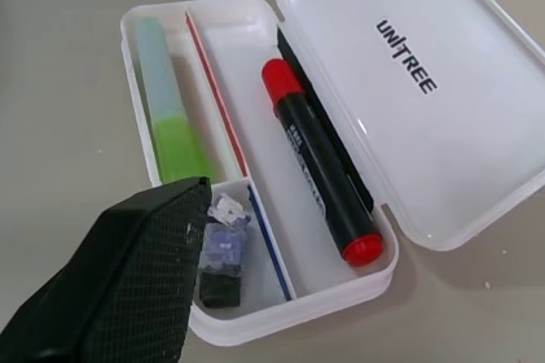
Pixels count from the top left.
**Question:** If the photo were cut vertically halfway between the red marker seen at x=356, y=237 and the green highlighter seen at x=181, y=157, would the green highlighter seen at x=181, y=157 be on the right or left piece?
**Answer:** left

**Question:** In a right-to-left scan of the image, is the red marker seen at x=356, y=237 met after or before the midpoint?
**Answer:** before

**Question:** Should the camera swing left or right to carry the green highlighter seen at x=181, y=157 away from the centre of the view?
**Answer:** right

